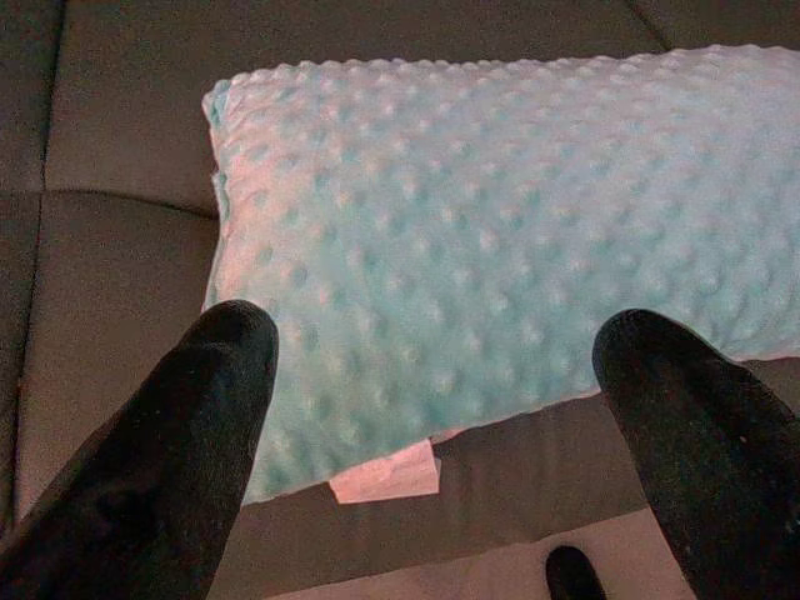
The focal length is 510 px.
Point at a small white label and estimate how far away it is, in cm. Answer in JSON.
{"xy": [388, 473], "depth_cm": 21.1}
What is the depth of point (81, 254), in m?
0.285
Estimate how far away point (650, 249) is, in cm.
22.2
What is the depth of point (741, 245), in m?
0.233
